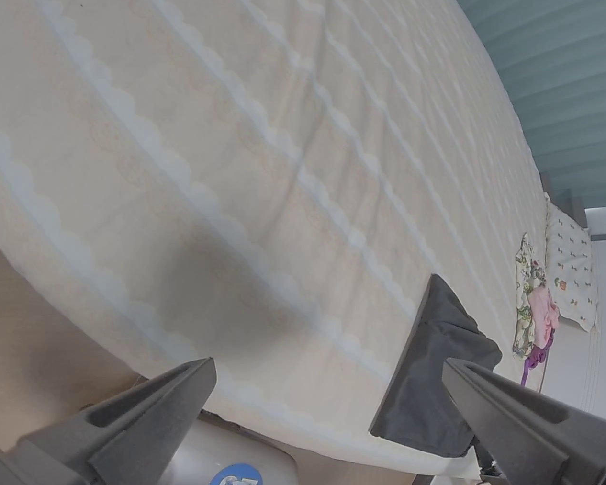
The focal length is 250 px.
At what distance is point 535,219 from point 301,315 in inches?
45.72

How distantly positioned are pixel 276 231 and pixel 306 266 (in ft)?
0.12

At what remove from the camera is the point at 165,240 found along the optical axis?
139 millimetres

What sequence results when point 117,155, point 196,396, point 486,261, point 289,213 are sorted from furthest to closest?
point 486,261 > point 289,213 > point 117,155 > point 196,396

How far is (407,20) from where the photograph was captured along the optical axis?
13.29 inches

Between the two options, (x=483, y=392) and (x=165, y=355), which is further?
(x=165, y=355)

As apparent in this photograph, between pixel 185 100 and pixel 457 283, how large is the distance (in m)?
0.39

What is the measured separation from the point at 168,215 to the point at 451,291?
1.016 ft

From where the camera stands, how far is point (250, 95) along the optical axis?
17.4cm

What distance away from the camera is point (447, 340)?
9.58 inches

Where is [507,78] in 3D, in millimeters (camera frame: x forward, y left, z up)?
(971, -1138, 952)

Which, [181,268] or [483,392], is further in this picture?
[181,268]

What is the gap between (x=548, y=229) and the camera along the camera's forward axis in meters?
0.95

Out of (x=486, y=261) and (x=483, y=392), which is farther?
(x=486, y=261)

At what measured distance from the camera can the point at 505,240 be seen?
1.580ft

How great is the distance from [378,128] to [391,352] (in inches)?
9.47

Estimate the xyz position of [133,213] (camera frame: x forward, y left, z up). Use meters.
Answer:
(0.130, 0.099, 0.017)

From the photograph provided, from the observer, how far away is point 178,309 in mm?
139

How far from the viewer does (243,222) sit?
0.17 metres

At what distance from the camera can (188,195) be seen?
0.15 meters

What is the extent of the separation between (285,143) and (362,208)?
0.09 metres

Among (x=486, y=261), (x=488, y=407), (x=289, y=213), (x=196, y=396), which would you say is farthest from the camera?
(x=486, y=261)

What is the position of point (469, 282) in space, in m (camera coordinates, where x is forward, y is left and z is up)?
(0.348, -0.269, -0.065)
